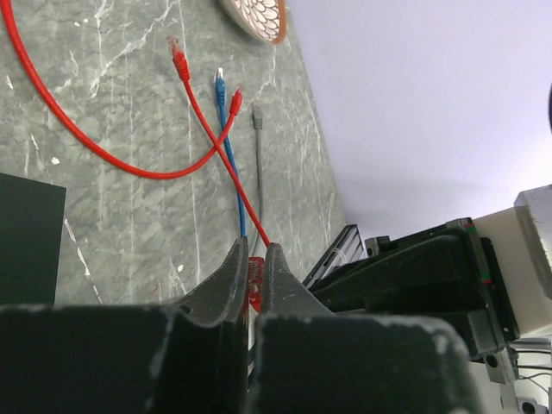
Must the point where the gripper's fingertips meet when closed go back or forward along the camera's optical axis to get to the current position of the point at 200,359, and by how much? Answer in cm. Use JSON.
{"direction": "back", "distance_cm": 10.0}

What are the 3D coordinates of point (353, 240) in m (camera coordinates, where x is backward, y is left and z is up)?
(-0.790, -0.183, -0.072)

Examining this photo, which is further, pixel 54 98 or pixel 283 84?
pixel 283 84

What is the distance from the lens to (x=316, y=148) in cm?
70.0

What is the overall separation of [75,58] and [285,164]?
0.35 metres

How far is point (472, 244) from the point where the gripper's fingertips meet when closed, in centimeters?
10.3

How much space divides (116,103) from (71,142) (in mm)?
61

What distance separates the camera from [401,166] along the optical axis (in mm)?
739

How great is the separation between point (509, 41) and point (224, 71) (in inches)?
20.45

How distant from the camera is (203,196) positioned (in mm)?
375

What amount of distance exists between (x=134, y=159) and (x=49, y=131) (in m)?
0.07

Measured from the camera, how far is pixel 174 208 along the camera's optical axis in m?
0.33

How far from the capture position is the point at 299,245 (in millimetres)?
559

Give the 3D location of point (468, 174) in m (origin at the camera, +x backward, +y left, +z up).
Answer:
(-0.687, -0.398, 0.071)

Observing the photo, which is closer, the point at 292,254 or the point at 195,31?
the point at 195,31

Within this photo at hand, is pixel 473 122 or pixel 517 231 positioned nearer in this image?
pixel 517 231

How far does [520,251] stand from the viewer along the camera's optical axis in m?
0.16

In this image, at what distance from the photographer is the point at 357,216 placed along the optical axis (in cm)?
82.1

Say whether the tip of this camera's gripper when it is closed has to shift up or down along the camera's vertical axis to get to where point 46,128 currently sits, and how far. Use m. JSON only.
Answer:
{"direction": "up", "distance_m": 0.075}

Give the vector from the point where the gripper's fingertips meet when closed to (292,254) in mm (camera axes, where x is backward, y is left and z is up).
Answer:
(-382, -34, -54)

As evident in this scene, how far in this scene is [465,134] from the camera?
0.67 meters

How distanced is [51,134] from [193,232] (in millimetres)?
155

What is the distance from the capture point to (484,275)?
0.528 feet

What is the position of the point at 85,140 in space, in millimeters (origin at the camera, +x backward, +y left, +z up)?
(-258, 146, 53)

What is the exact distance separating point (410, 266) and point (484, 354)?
50mm

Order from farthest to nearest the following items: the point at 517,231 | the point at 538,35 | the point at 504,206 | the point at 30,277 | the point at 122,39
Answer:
the point at 504,206
the point at 538,35
the point at 122,39
the point at 30,277
the point at 517,231

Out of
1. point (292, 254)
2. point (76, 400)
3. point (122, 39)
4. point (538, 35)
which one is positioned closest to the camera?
point (76, 400)
